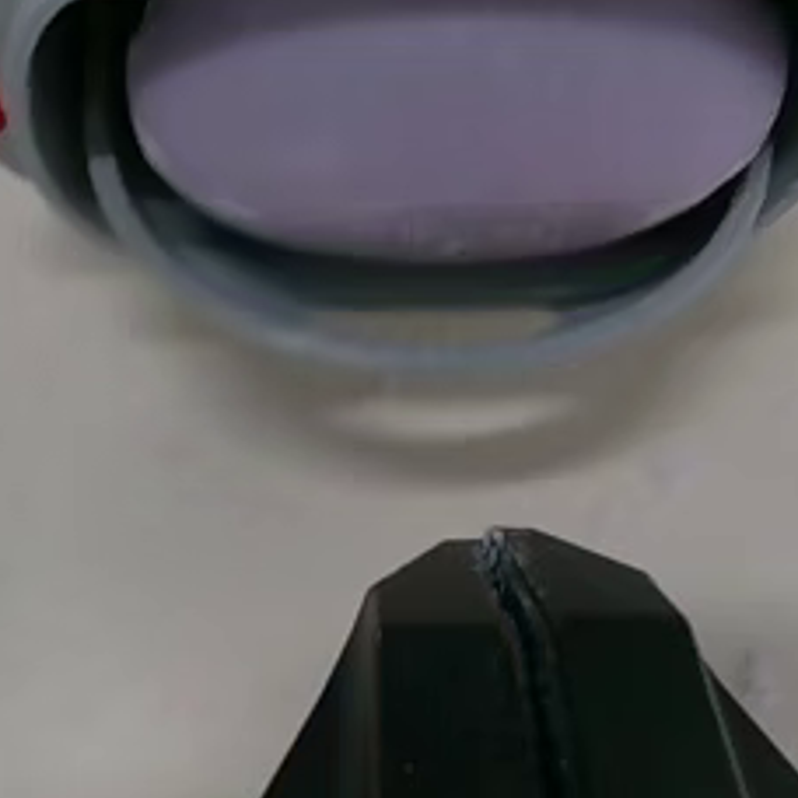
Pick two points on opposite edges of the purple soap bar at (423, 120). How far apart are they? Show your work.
True size ≈ 4.1 cm
Edges: (134, 120), (771, 120)
Size in pixels = 771 − 134 = 637 px
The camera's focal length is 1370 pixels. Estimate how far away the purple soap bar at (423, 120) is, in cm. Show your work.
Depth = focal length × true size ÷ size in pixels = 1370 × 4.1 ÷ 637 = 8.8 cm
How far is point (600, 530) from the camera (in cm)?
11.3
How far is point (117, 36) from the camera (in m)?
0.09
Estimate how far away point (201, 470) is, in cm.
11.4
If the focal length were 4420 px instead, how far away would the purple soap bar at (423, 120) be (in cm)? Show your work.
Depth = focal length × true size ÷ size in pixels = 4420 × 4.1 ÷ 637 = 28.4 cm
